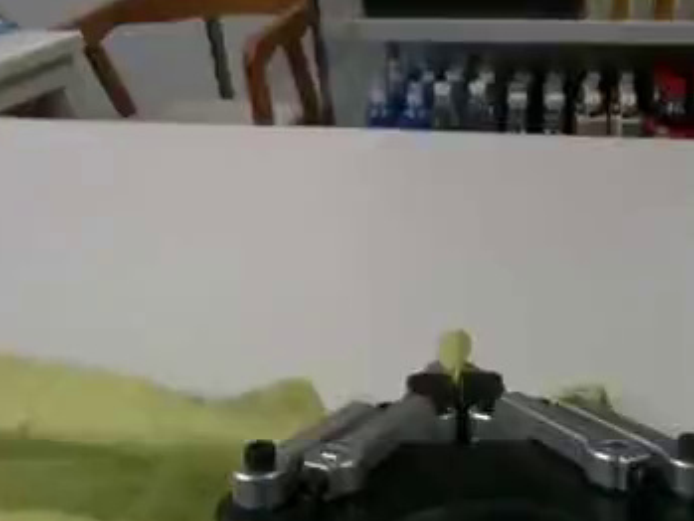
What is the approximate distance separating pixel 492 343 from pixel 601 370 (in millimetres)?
56

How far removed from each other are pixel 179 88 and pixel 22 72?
1199 mm

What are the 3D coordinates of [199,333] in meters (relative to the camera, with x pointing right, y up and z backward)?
(-0.079, -0.040, -0.376)

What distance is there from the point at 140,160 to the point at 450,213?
11.74 inches

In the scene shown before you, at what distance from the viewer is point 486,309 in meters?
0.356

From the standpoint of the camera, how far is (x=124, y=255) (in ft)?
1.514

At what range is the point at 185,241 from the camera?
0.467 meters

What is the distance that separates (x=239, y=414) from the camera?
1.024 feet

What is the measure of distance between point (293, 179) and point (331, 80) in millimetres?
809

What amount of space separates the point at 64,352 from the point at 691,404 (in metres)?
0.319

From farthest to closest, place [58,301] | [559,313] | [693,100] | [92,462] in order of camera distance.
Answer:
[693,100], [58,301], [559,313], [92,462]

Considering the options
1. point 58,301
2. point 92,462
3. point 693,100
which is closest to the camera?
point 92,462

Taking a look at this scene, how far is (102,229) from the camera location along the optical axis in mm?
498

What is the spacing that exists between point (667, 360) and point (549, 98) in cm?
105.3

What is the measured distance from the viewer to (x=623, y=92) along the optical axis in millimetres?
1238

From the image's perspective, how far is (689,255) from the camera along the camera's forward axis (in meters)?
0.371

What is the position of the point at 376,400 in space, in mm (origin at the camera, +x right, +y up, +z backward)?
(15, -65, -311)

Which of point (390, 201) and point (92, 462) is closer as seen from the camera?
point (92, 462)

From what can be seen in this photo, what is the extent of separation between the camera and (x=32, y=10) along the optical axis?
227.9 cm

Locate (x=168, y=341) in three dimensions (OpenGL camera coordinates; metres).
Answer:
(-0.095, -0.043, -0.373)

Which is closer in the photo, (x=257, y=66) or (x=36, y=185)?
(x=36, y=185)

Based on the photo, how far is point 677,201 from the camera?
0.425 m

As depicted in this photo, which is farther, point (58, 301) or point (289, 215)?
point (289, 215)
